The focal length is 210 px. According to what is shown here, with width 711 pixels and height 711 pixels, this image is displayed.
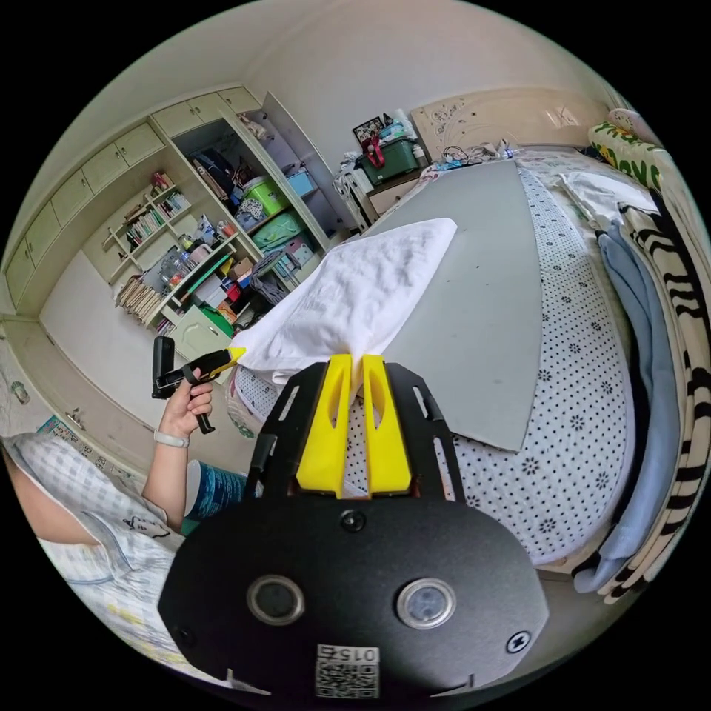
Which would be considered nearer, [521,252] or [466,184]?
[521,252]

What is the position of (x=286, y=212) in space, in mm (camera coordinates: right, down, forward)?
(-862, -1791, 2082)

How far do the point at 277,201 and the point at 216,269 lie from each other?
3.539 ft

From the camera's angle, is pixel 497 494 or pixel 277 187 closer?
pixel 497 494

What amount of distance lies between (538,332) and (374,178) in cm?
238.7

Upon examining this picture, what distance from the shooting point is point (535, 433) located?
0.128m

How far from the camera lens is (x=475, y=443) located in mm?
152

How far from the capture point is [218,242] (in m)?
1.723

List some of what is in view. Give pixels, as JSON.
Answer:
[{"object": "shirt", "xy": [355, 295]}, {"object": "grey board", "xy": [474, 311]}, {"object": "bed", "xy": [563, 474]}]

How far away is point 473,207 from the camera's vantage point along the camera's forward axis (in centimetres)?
43.8

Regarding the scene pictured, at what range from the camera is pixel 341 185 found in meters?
1.696

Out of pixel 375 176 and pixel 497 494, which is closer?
pixel 497 494

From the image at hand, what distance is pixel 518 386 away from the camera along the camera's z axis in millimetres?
154

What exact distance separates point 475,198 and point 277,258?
62.70 inches

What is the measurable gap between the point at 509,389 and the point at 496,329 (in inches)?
2.88

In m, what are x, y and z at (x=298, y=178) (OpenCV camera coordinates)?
(-0.781, -2.374, 2.041)

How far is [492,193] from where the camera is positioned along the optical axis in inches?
17.80

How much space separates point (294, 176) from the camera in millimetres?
1999
